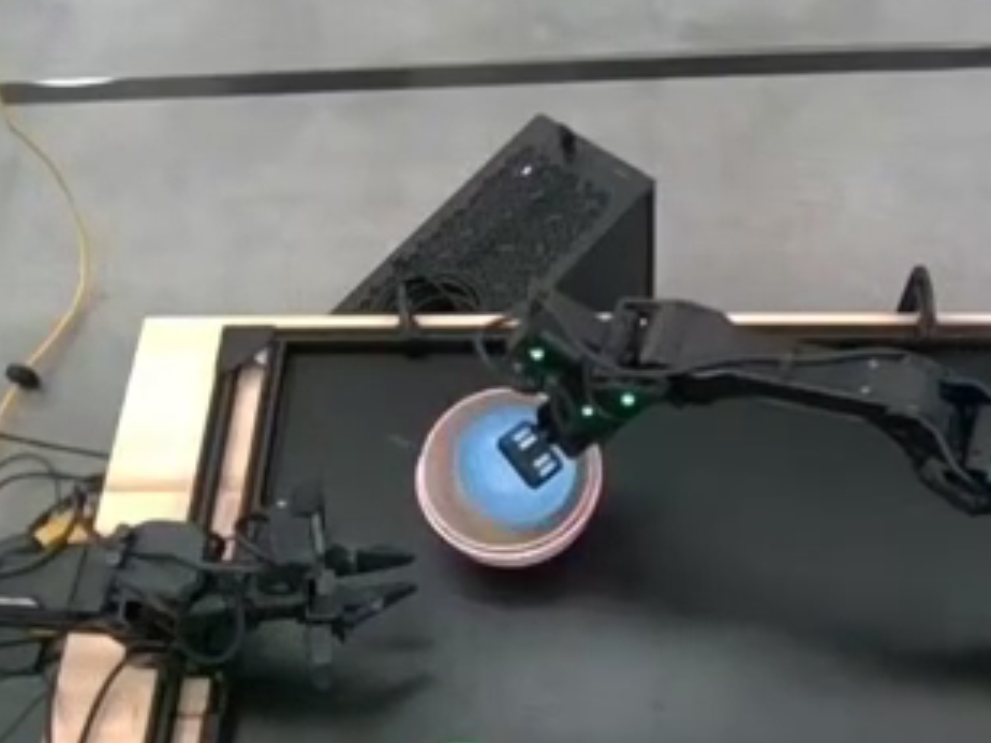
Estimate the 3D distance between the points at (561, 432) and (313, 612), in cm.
26.6
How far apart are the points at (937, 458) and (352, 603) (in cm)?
50.2
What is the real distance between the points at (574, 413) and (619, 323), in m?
0.122
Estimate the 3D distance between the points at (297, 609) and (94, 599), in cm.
15.8
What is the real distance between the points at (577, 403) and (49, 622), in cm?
51.4
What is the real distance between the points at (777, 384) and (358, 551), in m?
0.407
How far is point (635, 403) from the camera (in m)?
0.865
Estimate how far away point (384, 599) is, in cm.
91.1
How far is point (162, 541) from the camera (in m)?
0.795
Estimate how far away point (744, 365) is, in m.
0.784
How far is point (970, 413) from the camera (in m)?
0.798
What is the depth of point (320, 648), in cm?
84.2
